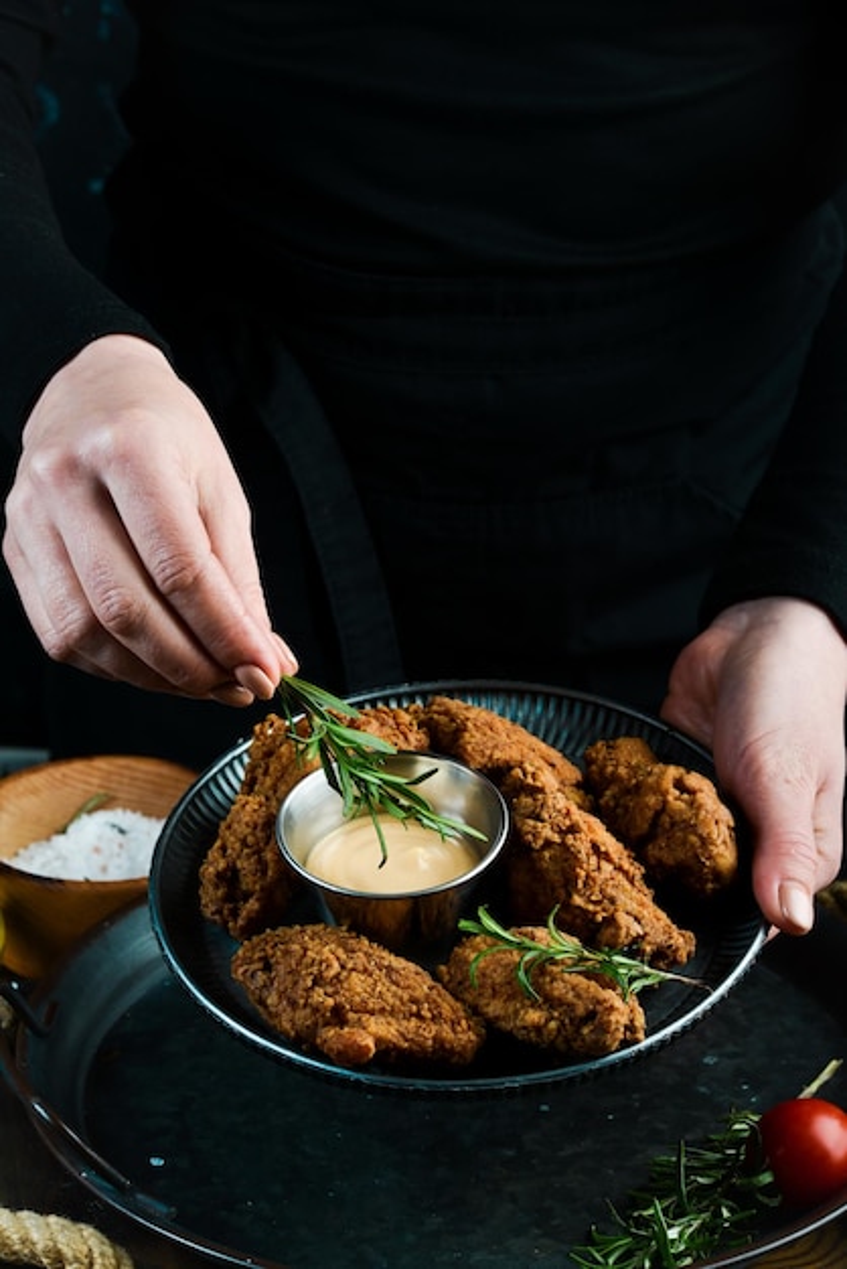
Query: How far does the breaded chicken piece located at (353, 1000) extend at its longest in centimeters?
Result: 9.2
Query: Which of the two, the ridged black plate located at (497, 1059) or the creamy dipping sauce located at (400, 864), is bigger when measured along its longest axis?
Result: ridged black plate
Query: Let me know the depth of the rosemary sprig located at (564, 955). I need it in centimeters.
Result: 82.5
Query: Does a 3 centimeters opening suffice to grasp the breaded chicken piece located at (353, 1000) across its width? (yes/no)
Result: no
Query: Is the rosemary sprig located at (564, 955) more than 2 centimeters in width? (yes/no)
Result: yes
Query: Okay, and how long is the rosemary sprig located at (564, 955) in centimeters?
Result: 9.1
